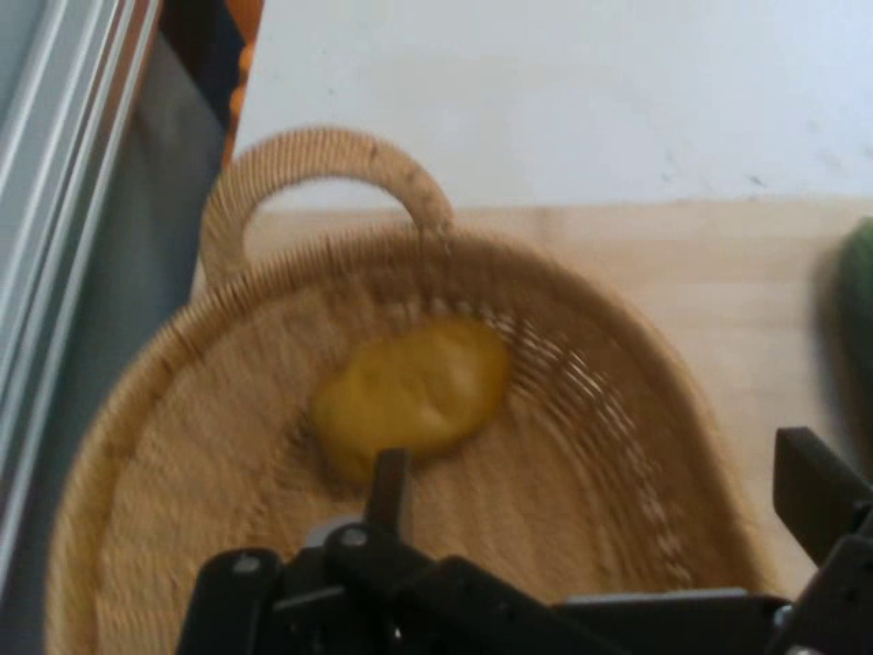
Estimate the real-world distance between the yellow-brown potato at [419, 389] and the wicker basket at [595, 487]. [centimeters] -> 8.9 cm
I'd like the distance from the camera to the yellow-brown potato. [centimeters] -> 35.0 cm
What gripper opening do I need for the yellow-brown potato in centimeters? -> 5.4 cm
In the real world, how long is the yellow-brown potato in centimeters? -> 9.0 cm
